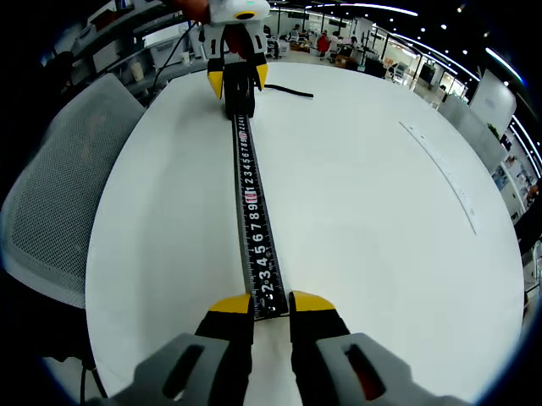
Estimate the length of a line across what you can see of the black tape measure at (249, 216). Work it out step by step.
Real size ~ 2.5 cm
Edge pixels: (238, 219), (267, 213)
Size in pixels = sqrt((267 - 238)**2 + (219 - 213)**2) = 30 px
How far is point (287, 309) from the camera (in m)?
0.106
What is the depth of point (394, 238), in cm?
15.7
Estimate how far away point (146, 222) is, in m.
0.154
